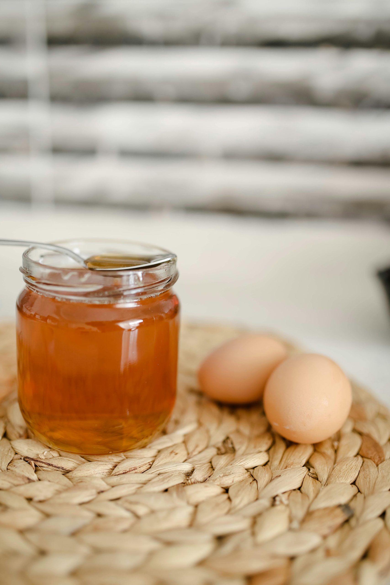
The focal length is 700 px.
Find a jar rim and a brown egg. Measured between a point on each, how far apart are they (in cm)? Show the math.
Jar rim: pixel (99, 281), depth ≈ 32.8 cm
Brown egg: pixel (307, 398), depth ≈ 33.9 cm
Offset across the image ≈ 11.4 cm
Depth offset = 33.9 - 32.8 = 1.1 cm
Straight-line distance = sqrt(offset across the image^2 + depth offset^2) = sqrt(11.4^2 + 1.1^2) = 11.5 cm
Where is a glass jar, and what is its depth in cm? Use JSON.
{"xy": [97, 345], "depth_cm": 31.8}
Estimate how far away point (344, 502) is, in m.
0.304
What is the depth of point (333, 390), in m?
0.343
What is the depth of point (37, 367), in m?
0.329
